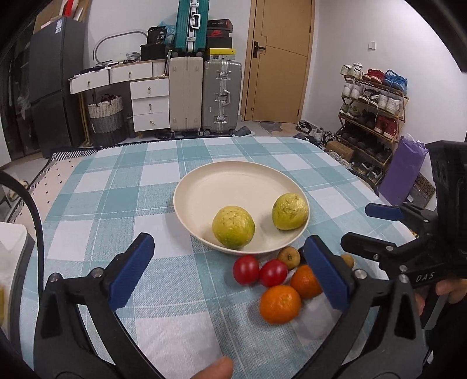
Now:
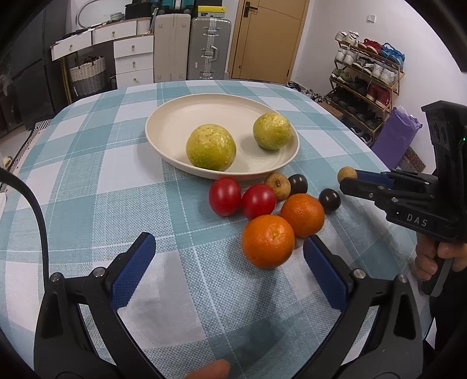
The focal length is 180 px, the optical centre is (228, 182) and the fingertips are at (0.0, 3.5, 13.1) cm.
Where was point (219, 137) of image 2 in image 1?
[241, 220]
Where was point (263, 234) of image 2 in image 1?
[276, 302]
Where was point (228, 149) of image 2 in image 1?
[249, 229]
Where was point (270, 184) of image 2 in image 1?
[283, 258]
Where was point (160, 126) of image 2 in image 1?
[185, 198]
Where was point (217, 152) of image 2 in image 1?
[239, 232]
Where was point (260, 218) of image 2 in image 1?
[274, 288]
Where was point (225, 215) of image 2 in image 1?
[246, 284]
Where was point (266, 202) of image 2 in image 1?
[279, 275]
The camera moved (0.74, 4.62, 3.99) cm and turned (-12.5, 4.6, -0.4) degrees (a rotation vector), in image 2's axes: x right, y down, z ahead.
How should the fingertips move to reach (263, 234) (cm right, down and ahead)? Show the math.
Match in image 1: (276, 302)
Lens distortion: too large to triangulate
Estimated depth ≈ 13.2 cm
Right of the camera ≈ 2.7 cm
Down from the camera ≈ 4.0 cm
From the fingertips = (right, down, depth) − fingertips = (2.7, 4.0, 13.2) − (0.0, 3.5, 13.1) = (2.7, 0.5, 0.1) cm
Between the fingers? maybe
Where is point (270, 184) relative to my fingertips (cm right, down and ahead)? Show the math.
Match in image 1: (283, 258)
Lens distortion: too large to triangulate
Estimated depth ≈ 18.4 cm
Right of the camera = (x − centre x) × depth / focal length = (270 − 228) × 18.4 / 180 = 4.3 cm
Down from the camera = (y − centre y) × depth / focal length = (184 − 182) × 18.4 / 180 = 0.2 cm
From the fingertips = (right, down, depth) − fingertips = (4.3, 0.2, 18.4) − (0.0, 3.5, 13.1) = (4.3, -3.3, 5.3) cm
Between the fingers? no
